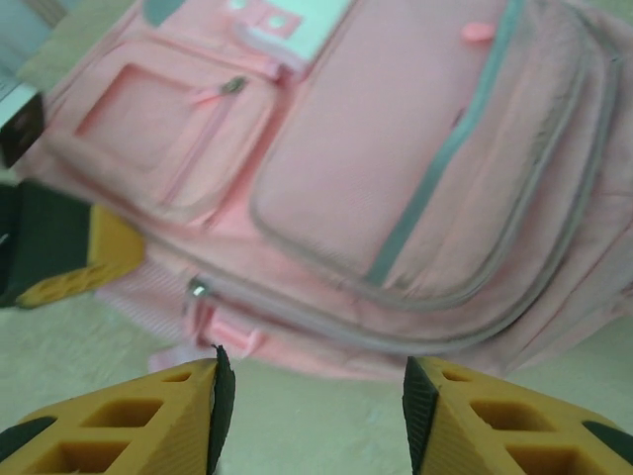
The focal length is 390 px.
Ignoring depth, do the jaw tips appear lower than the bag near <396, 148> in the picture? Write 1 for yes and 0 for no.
1
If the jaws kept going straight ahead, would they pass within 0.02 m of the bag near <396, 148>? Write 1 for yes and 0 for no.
0
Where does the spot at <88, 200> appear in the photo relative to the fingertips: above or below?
above
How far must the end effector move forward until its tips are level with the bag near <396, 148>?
15.0 cm
